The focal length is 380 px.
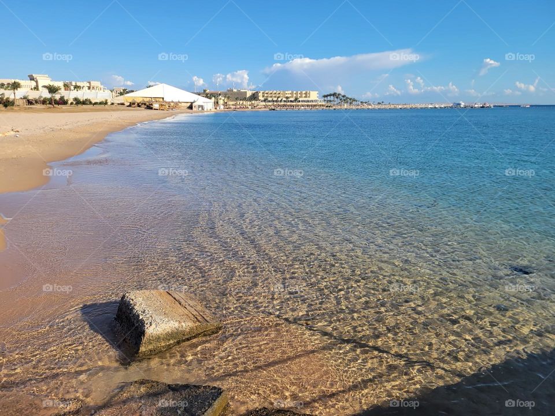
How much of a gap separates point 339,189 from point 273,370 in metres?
12.3

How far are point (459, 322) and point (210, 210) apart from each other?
8.60 metres

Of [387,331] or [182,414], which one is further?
[387,331]

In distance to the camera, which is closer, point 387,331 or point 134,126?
point 387,331

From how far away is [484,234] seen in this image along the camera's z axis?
10.6 m

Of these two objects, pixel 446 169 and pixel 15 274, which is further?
pixel 446 169

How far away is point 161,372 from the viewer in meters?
4.84

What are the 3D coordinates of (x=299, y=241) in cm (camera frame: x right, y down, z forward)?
(57, 88, 1004)

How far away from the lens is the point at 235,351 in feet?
17.6

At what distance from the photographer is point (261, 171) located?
837 inches

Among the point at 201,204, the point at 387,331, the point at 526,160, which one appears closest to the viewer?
the point at 387,331

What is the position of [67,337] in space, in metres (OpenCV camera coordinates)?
(-3.04, 1.88, 5.55)

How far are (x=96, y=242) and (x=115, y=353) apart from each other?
494 centimetres

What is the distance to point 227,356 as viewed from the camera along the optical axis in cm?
523

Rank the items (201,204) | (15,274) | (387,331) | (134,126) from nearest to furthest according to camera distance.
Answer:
(387,331), (15,274), (201,204), (134,126)

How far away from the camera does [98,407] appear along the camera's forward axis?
4.19 metres

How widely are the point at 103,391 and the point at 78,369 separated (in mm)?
633

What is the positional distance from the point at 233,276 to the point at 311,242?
2.79 meters

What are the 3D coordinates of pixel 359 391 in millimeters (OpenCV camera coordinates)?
(1003, 2251, 4711)

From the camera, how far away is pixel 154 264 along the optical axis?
8.38m

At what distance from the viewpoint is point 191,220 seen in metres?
11.7

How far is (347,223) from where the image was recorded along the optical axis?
458 inches

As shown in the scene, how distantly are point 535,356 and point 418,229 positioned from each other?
5911 mm
